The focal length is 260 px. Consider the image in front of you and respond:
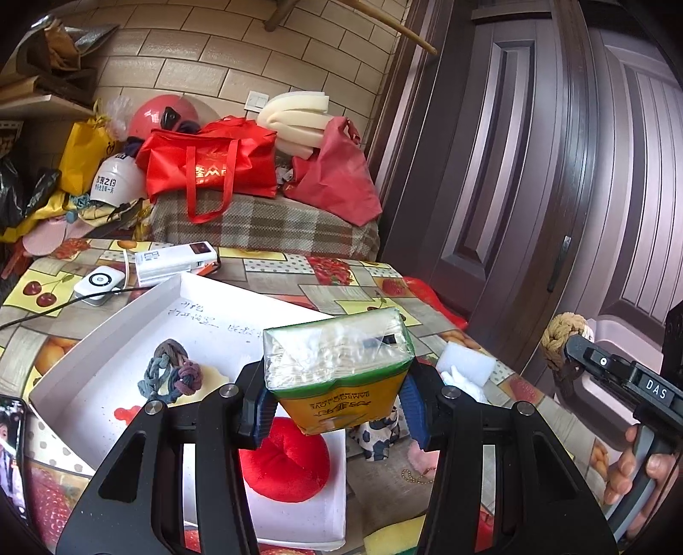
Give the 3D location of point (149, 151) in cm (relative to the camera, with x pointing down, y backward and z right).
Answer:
(-33.3, -49.5, -49.2)

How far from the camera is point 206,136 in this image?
0.592 meters

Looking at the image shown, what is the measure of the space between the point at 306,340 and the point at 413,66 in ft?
3.855

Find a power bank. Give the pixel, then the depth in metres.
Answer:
(175, 261), 0.366 metres

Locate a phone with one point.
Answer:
(11, 453)

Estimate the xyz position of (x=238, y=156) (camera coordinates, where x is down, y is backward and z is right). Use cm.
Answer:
(-32.2, -60.0, -25.9)

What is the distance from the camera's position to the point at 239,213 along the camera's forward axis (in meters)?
0.677

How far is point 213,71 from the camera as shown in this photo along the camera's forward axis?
0.678m

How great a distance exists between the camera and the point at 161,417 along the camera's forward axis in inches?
2.36

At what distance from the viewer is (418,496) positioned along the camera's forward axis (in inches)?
6.60

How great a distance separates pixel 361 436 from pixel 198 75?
3.778ft

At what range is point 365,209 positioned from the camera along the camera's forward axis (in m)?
0.794

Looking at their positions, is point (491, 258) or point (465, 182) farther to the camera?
point (465, 182)

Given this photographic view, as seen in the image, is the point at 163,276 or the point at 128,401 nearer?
the point at 128,401

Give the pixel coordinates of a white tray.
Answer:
[98,337]

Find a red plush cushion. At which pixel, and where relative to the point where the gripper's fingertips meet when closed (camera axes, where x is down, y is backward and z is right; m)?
[286,465], offset (0.085, -0.005, -0.033)

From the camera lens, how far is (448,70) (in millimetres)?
725

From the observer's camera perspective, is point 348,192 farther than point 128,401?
Yes

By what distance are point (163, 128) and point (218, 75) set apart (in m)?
0.382

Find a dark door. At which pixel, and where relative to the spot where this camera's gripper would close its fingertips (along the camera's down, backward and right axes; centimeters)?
(534,171), offset (-36.7, -46.1, 60.6)

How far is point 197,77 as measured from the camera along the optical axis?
660mm

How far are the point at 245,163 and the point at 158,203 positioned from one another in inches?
10.34

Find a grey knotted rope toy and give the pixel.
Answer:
(169, 376)
